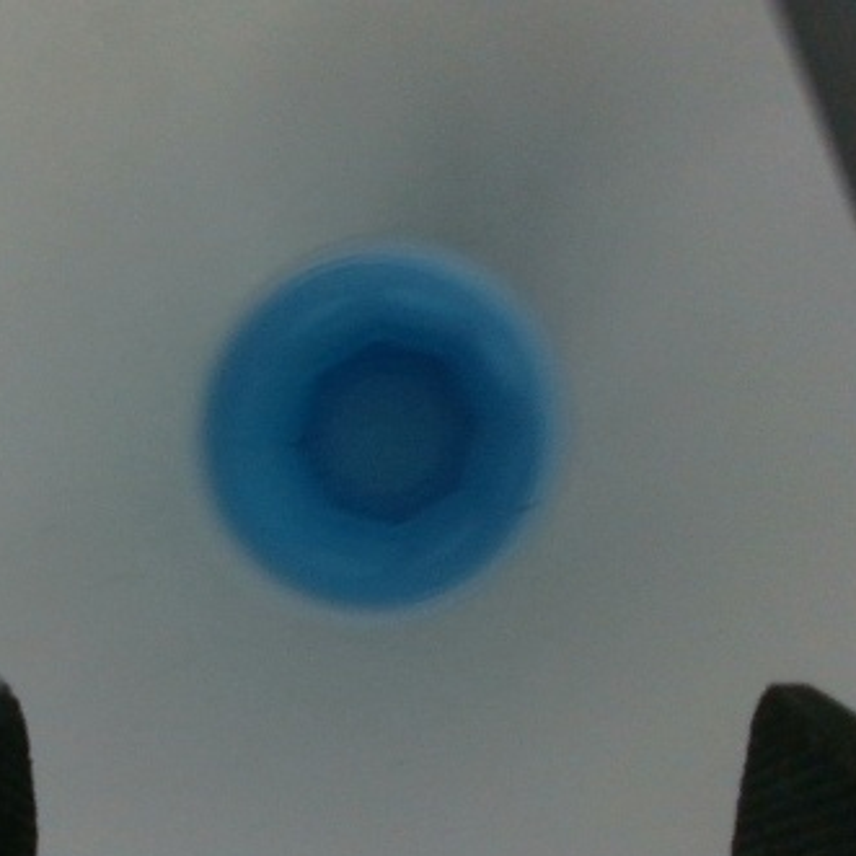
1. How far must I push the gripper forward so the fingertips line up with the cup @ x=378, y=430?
That'd be 0.184 m.
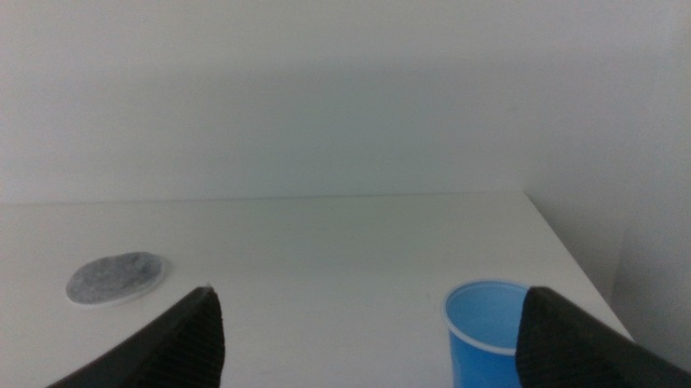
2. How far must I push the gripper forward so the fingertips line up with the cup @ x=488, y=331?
That'd be 0.171 m.
